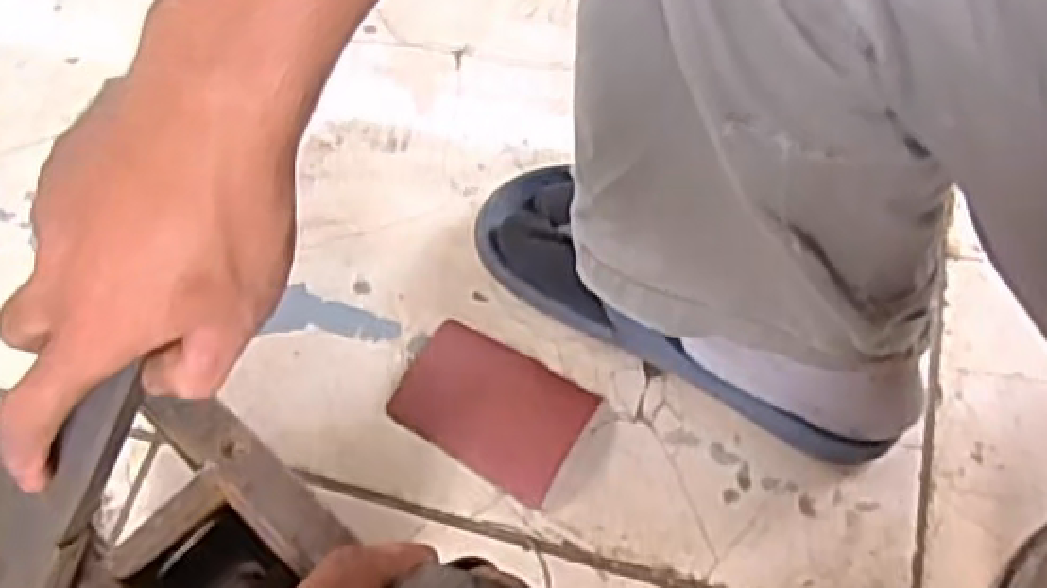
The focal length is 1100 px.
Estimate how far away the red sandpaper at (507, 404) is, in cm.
62.3
